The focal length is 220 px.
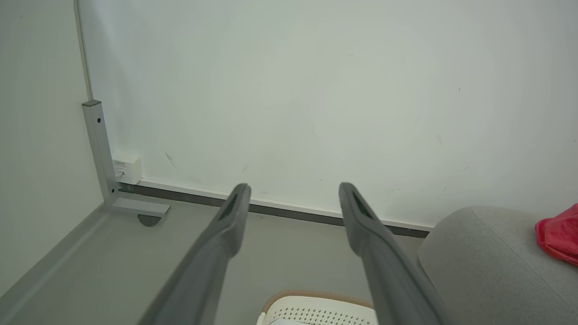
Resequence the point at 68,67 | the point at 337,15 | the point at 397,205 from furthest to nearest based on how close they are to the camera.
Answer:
the point at 397,205, the point at 337,15, the point at 68,67

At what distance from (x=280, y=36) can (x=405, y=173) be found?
615mm

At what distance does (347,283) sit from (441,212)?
1.690 ft

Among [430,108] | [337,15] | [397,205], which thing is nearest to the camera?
[337,15]

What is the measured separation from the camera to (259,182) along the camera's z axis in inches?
31.82

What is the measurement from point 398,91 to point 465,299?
0.58 metres

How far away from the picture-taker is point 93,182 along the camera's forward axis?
589 mm

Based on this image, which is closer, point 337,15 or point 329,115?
point 337,15

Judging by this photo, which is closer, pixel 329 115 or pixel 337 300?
pixel 337 300

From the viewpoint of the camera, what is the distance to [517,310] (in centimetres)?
39.7

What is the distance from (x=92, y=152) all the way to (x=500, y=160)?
130.4 cm

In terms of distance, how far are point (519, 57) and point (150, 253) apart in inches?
48.12

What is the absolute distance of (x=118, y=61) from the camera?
60.8 cm

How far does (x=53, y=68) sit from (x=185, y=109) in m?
0.30

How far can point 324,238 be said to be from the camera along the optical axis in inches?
32.71

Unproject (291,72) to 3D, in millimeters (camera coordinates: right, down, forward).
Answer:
(3, -287, 630)

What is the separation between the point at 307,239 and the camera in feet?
2.65

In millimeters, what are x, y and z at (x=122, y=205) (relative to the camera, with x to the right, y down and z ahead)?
(-521, 102, 666)

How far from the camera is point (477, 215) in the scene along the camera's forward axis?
1.839ft

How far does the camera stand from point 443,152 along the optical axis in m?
0.75

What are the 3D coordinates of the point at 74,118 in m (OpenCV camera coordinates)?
(-0.509, -0.128, 0.495)

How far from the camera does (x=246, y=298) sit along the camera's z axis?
58.1cm
